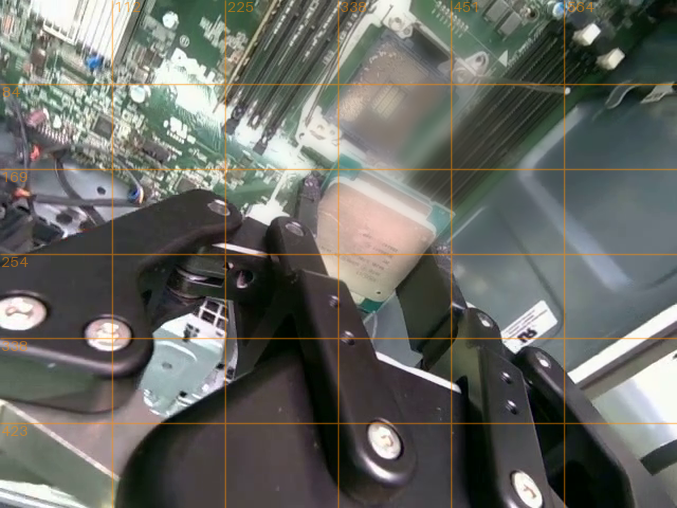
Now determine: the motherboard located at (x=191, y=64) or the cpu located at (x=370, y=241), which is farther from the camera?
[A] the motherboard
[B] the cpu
A
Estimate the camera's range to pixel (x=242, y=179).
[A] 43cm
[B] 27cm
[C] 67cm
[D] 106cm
B
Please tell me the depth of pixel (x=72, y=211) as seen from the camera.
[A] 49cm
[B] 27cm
B
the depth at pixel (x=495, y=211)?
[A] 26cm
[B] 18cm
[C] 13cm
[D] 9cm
A
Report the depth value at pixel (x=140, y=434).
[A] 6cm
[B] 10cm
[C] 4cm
A
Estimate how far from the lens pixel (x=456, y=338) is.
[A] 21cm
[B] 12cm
B
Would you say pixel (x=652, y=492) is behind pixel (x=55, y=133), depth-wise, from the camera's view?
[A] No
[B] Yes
A
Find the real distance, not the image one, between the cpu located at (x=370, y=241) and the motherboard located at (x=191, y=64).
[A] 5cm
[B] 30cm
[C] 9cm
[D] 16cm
D
